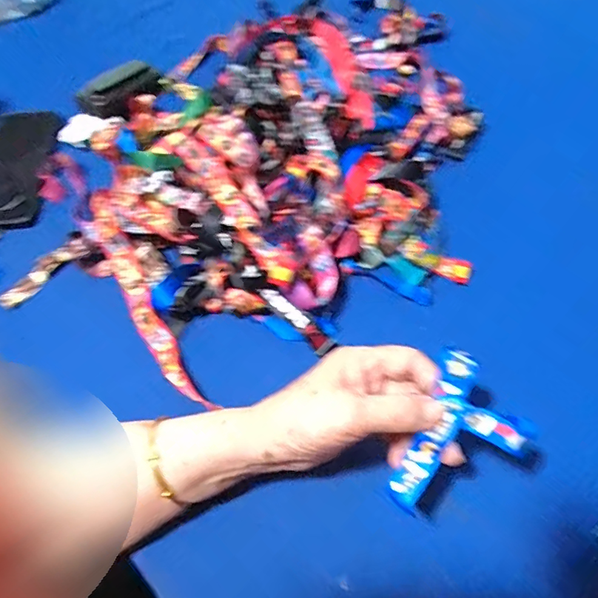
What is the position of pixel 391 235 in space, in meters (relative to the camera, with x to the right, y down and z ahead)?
(0.090, -0.062, 0.454)

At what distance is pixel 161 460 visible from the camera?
32.6cm

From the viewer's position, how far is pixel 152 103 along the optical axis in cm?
57.2

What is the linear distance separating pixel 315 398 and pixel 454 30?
3.082 ft

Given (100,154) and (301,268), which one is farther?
(100,154)

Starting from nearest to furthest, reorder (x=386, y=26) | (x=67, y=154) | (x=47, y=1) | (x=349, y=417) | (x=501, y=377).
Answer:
(x=349, y=417)
(x=501, y=377)
(x=67, y=154)
(x=386, y=26)
(x=47, y=1)

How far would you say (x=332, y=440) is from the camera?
29.8 cm

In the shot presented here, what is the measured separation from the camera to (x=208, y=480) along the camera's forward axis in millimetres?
330

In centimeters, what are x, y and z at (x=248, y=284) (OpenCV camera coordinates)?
(-4.5, -1.3, 41.9)

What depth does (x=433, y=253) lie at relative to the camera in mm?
455

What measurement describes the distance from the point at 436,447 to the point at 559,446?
147mm

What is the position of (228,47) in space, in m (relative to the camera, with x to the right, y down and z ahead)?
(-0.091, -0.328, 0.608)

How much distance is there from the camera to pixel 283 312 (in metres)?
0.430

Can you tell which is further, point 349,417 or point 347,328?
point 347,328

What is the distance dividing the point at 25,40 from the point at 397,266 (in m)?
0.715

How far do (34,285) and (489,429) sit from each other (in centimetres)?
43.6

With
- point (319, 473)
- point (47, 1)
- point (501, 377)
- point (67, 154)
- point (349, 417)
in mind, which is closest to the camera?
point (349, 417)

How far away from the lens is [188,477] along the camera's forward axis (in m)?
0.326

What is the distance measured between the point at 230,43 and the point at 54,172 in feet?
0.904

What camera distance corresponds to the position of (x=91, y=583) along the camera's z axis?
0.327 m

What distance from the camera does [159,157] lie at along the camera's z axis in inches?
20.73

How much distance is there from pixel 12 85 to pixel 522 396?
958 millimetres

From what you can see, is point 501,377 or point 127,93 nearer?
point 501,377
